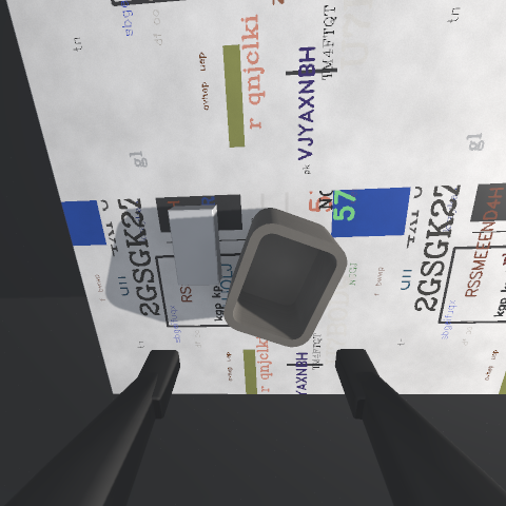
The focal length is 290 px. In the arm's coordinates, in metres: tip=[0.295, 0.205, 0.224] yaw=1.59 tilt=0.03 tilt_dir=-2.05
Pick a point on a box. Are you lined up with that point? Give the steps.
Box: at (196, 245)
Where the gripper would land: (260, 234)
Error right in the image ≈ -0.054 m
Error up in the image ≈ -0.004 m
Image right, in the arm's axes = (cos(yaw), sin(yaw)) = (cos(1.59), sin(1.59)) = (-0.019, 1.000)
Image up, in the arm's axes = (-sin(yaw), cos(yaw)) = (-1.000, -0.019)
Move = error right · image right + error up · image up = -0.054 · (-0.019, 1.000) + (-0.004) · (-1.000, -0.019) = (0.005, -0.054) m
New position = tip + move = (0.295, 0.205) + (0.005, -0.054) = (0.300, 0.151) m
Distance to move = √(0.005² + (-0.054)²) = 0.054 m
Lined up (within 0.02 m)? 0.054 ≥ 0.02, so no
